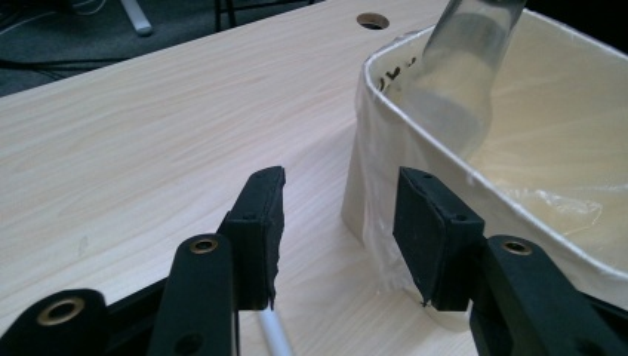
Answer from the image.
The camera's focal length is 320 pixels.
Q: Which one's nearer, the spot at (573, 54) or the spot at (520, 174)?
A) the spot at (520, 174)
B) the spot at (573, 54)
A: B)
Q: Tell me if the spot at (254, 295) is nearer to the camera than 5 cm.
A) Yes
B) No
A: B)
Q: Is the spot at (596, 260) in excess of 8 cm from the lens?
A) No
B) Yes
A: B)
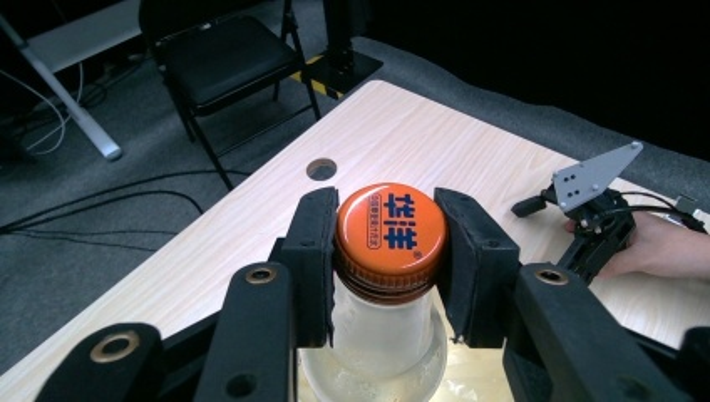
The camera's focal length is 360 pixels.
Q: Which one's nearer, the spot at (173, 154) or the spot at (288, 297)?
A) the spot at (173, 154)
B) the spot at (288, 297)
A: B)
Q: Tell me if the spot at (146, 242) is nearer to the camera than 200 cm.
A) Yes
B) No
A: A)
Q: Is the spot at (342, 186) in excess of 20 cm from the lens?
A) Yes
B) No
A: A)
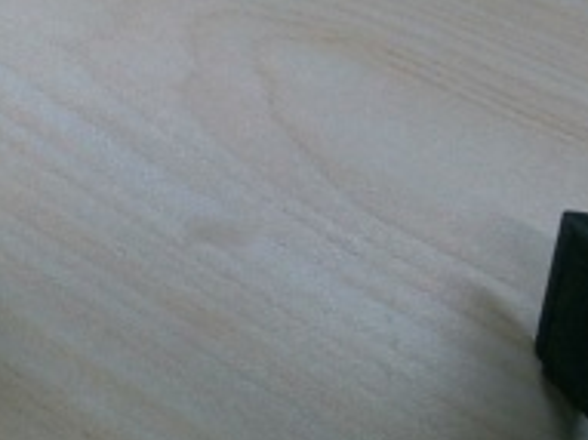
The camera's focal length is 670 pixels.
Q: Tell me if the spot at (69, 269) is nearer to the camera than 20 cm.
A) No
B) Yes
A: B)
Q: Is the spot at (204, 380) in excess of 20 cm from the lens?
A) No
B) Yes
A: A)
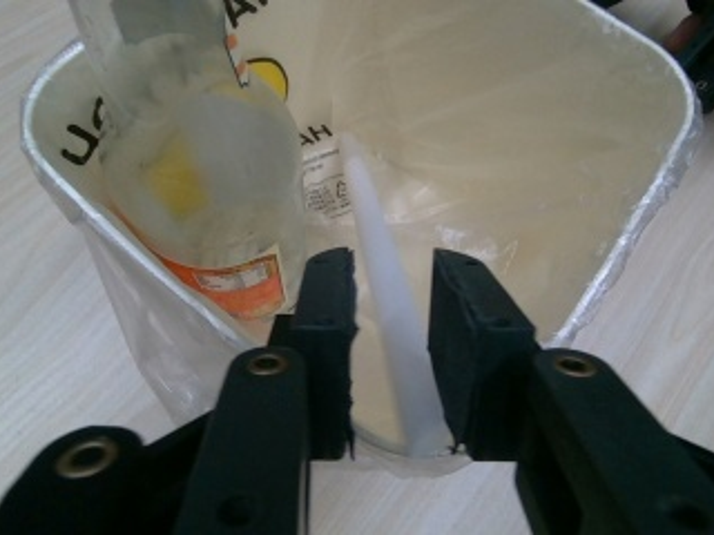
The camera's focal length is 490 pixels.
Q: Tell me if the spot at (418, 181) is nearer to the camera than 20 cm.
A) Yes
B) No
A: B)
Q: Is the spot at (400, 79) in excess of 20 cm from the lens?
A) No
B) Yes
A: B)
